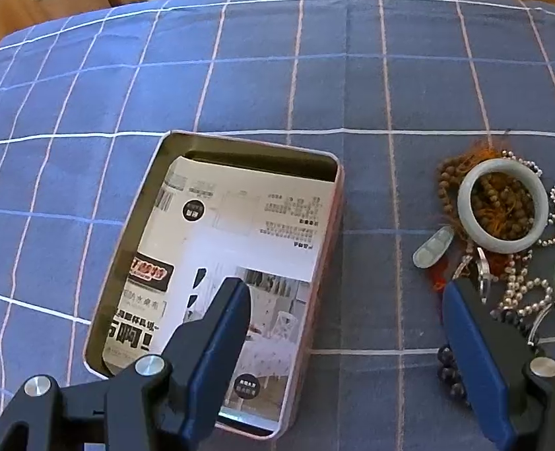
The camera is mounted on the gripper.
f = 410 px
What is the distance between the camera and point (255, 372)? Tell me briefly.
=> It's roughly 0.284 m from the lens.
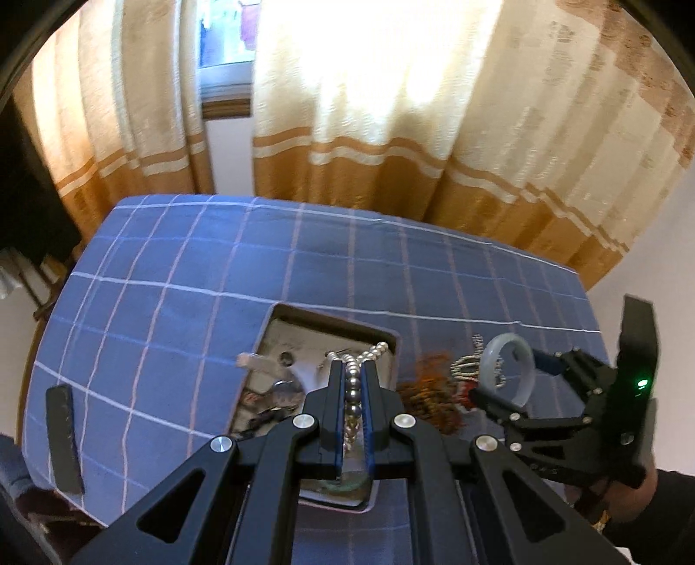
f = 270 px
What is the distance between the camera and point (393, 104)? Tell me briefly.
=> It's roughly 0.549 m from the lens.
